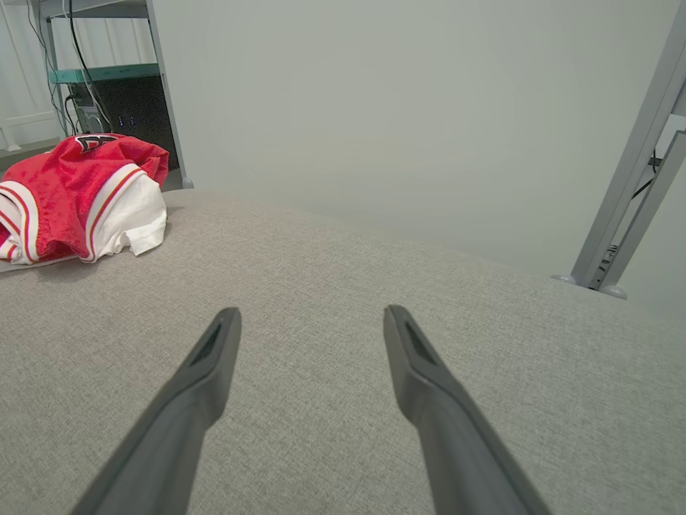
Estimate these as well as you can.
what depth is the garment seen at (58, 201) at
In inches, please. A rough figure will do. The garment seen at (58, 201) sits about 11 inches away.
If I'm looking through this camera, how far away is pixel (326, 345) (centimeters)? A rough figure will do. Close to 23 centimeters.
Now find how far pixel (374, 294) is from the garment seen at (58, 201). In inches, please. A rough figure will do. Just about 11 inches.
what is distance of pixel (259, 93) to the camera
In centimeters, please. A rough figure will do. 70 centimeters from the camera.
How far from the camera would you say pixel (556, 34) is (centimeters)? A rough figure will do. About 45 centimeters.
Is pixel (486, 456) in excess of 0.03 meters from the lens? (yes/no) Yes
